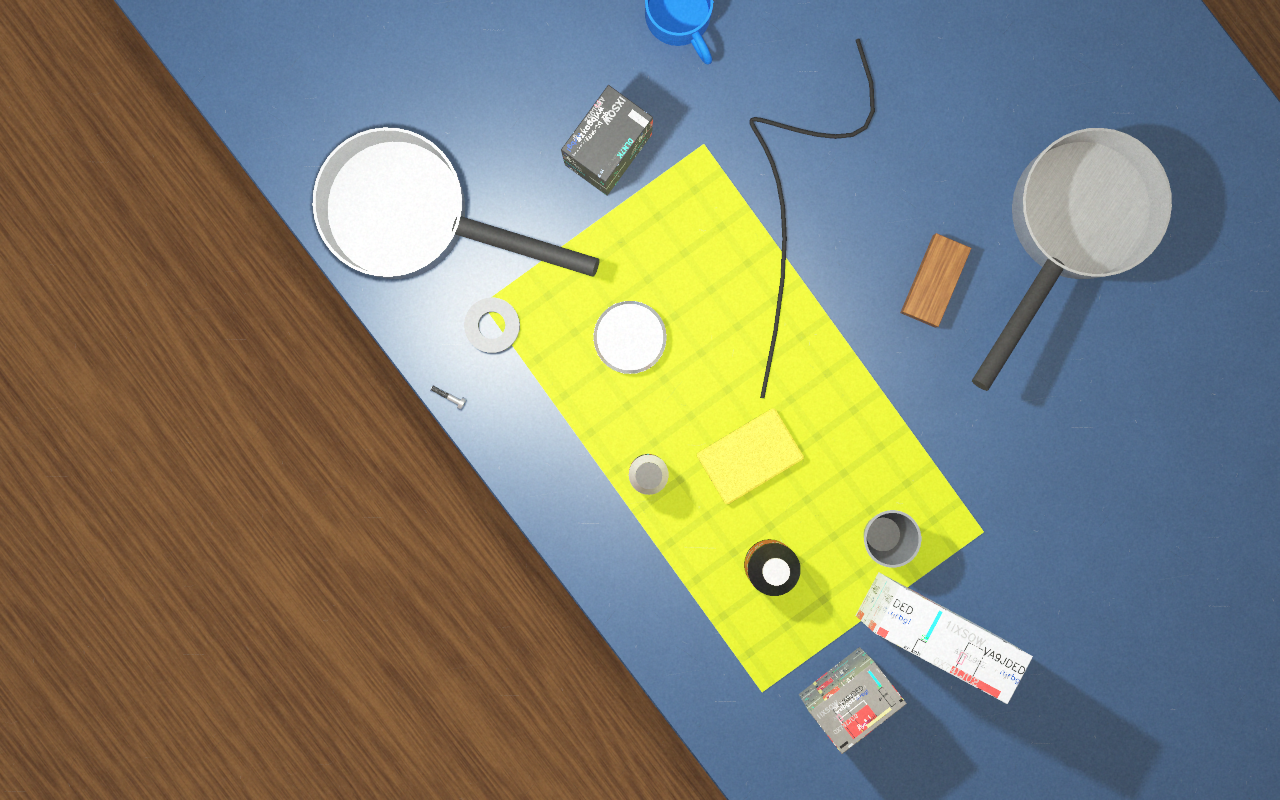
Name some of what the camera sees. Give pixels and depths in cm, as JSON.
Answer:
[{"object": "cup", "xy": [892, 538], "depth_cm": 279.5}]

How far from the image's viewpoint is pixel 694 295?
2.800 metres

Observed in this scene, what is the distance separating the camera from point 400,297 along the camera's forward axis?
9.190ft

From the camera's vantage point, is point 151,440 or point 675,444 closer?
point 675,444

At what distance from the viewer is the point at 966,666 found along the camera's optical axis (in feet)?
8.421

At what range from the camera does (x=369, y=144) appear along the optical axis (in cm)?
278.4

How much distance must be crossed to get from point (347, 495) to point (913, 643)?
121.5 cm

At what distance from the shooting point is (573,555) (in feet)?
9.185

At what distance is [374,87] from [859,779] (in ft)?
3.268

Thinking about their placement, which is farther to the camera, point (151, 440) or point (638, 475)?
point (151, 440)

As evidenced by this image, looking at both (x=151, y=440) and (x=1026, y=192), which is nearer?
(x=1026, y=192)

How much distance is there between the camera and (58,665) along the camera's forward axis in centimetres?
352.7

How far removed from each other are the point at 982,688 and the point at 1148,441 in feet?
1.382

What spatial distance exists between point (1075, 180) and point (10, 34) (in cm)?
164.9

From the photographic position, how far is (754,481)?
2.774 metres

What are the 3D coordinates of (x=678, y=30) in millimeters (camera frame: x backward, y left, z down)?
(-2801, -45, -435)

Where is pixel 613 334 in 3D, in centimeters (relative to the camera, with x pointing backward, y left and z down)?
(-276.4, 3.1, -7.6)

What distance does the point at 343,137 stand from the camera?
2802 millimetres
